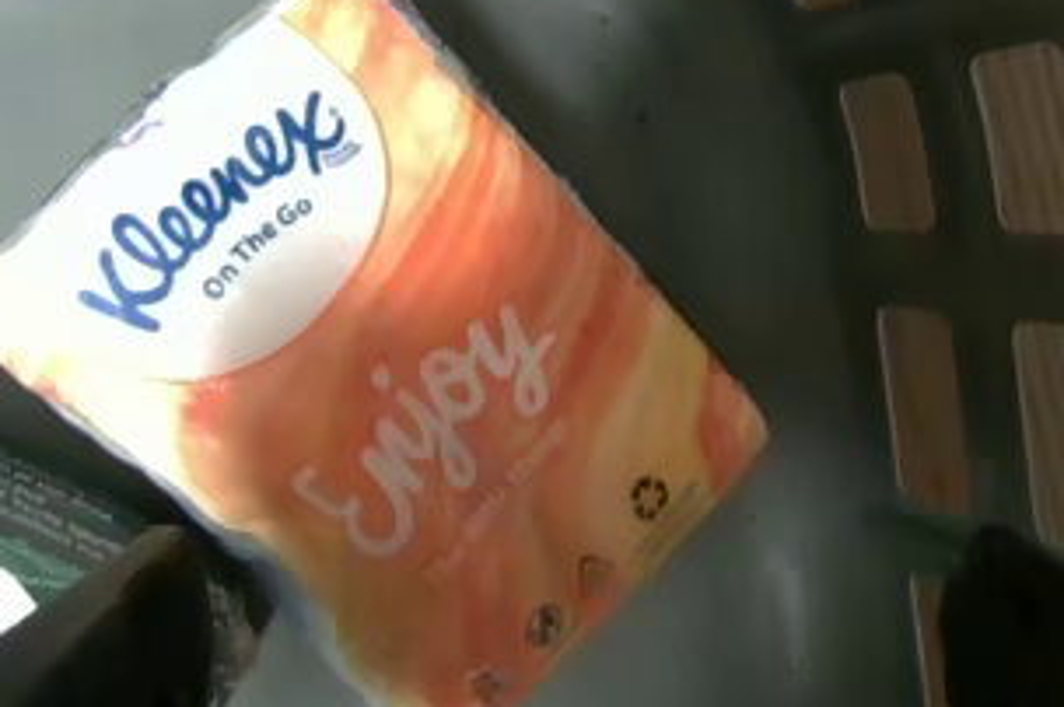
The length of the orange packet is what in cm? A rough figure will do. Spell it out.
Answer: seven centimetres
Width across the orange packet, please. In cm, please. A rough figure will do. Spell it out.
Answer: five centimetres
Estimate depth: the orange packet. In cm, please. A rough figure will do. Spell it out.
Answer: eleven centimetres
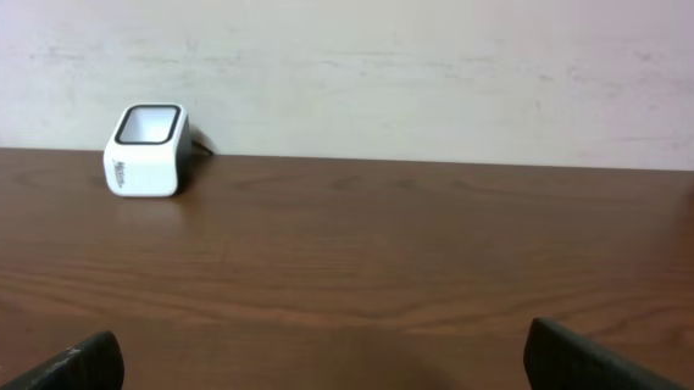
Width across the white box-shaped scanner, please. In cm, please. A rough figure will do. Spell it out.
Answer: nine centimetres
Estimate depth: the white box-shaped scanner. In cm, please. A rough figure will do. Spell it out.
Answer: forty-seven centimetres
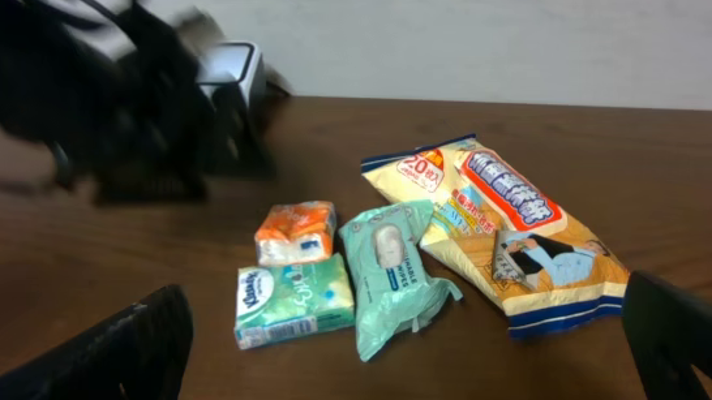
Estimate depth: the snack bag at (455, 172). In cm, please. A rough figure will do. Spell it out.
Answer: thirty-four centimetres
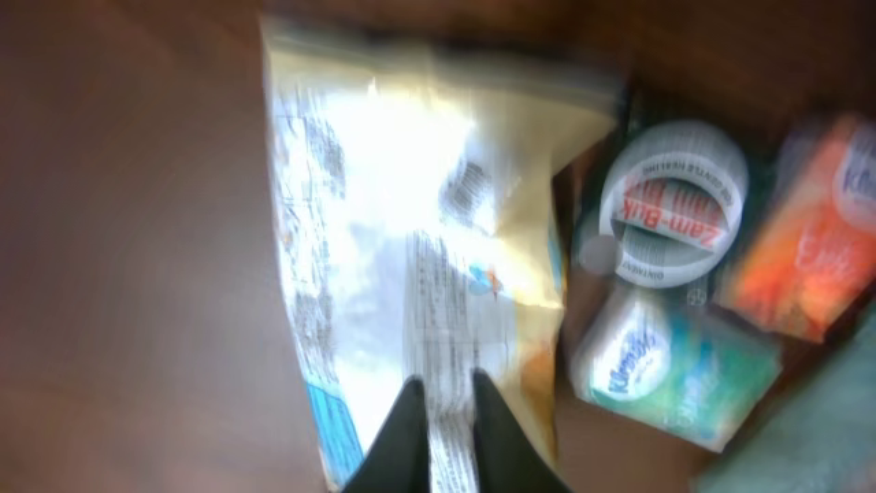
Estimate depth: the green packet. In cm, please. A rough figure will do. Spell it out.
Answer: eighteen centimetres
